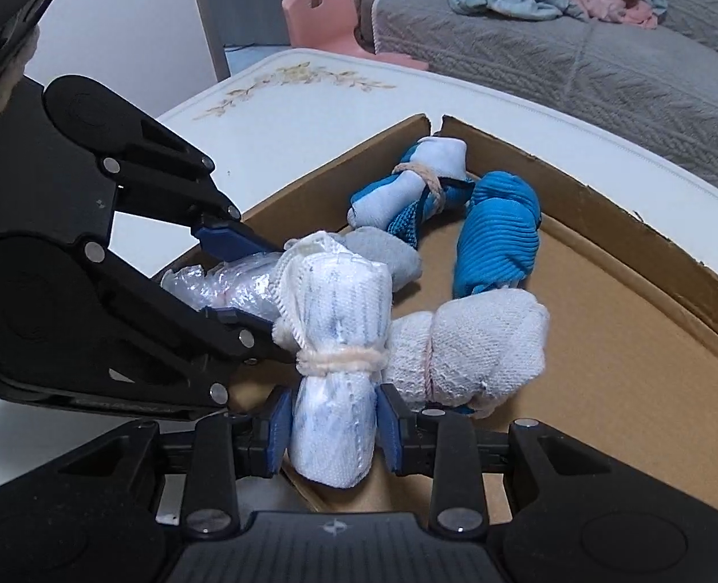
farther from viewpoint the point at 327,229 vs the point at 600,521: point at 327,229
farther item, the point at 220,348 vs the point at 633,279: point at 633,279
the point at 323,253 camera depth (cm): 14.6
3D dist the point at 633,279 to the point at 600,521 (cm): 22.8
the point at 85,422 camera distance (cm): 20.9
